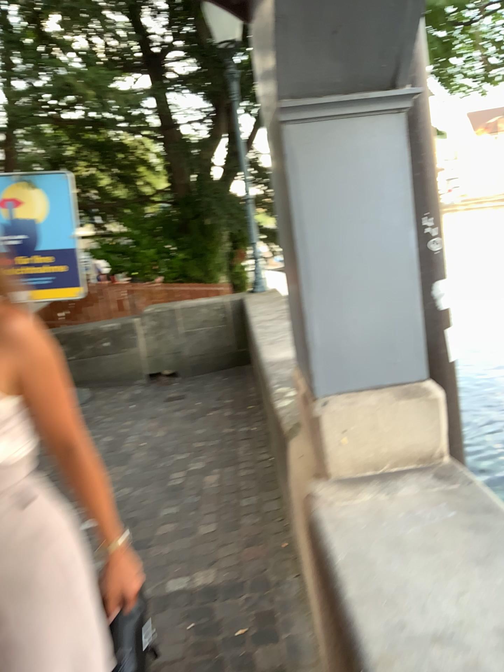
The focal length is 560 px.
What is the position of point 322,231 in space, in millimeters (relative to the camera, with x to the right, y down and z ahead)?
(175, -259, 1414)

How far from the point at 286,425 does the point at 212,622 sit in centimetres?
76

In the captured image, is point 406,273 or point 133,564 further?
point 406,273

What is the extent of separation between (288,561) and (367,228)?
1.51 metres

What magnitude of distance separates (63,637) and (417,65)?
1.38 meters

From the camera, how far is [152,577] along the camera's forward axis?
2393mm

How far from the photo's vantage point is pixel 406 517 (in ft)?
4.18

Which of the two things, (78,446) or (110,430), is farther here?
(110,430)

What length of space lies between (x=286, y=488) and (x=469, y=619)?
1236mm

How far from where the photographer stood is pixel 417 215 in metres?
1.57

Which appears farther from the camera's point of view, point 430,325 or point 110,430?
point 110,430

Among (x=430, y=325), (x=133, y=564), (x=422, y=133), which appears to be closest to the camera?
(x=133, y=564)

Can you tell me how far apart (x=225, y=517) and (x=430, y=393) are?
162 centimetres

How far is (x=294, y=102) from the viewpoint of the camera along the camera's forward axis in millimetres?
1332

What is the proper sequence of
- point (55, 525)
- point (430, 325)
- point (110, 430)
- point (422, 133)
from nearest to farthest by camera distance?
point (55, 525) → point (422, 133) → point (430, 325) → point (110, 430)

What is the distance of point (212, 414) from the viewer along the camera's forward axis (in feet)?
14.9

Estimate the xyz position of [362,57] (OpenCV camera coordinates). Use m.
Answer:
(0.25, -0.62, 1.27)

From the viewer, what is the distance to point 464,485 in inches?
54.6

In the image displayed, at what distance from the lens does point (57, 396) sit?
39.6 inches

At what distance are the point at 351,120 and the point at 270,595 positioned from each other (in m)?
1.71

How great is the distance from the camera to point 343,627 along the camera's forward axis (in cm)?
99

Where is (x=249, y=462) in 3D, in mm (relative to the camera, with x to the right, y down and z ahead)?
(-22, 783, 3445)

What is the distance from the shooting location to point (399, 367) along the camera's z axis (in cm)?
149
